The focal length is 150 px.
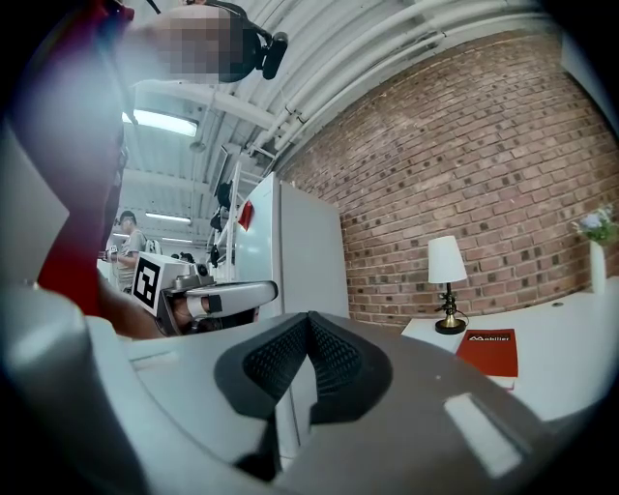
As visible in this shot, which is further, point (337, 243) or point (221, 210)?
point (221, 210)

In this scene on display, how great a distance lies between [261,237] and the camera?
2.167 feet

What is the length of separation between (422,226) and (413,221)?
0.185ft

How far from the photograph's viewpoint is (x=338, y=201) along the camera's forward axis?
1.14 meters

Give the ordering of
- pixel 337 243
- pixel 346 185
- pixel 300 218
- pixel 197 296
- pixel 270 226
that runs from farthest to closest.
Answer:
1. pixel 346 185
2. pixel 337 243
3. pixel 300 218
4. pixel 270 226
5. pixel 197 296

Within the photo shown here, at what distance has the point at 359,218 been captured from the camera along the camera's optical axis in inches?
38.92

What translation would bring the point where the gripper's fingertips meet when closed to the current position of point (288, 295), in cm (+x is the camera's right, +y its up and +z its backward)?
(-7.8, -16.8, -49.4)

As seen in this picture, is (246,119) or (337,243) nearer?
(337,243)

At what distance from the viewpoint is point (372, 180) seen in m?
0.92

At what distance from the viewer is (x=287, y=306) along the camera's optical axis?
583 mm

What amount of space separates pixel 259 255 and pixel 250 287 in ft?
1.74

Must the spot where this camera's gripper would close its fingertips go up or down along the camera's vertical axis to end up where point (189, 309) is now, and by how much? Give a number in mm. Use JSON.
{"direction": "down", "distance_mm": 28}

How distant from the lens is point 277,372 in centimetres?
7.1

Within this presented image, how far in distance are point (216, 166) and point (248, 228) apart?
78.99 inches

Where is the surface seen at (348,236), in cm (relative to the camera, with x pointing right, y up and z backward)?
(29.1, 5.2, -104.4)

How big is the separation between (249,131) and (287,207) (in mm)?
1886

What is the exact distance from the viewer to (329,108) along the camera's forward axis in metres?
1.11

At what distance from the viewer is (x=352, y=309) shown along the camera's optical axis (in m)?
0.95

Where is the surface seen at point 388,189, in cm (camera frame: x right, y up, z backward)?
(50.7, 34.1, -83.7)

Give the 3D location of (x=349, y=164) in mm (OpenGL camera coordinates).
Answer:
(333, 641, -1087)

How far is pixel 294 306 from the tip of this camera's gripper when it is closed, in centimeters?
55.3

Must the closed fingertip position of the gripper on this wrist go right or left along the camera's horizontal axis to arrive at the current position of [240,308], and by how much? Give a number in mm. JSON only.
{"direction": "left", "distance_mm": 69}

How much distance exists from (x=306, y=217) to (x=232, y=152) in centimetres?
183.3

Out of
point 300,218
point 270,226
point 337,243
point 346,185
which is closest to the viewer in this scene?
point 270,226

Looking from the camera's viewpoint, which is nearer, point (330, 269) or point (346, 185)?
point (330, 269)

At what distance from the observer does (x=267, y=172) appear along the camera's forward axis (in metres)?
2.04

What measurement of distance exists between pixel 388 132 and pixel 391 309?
1192mm
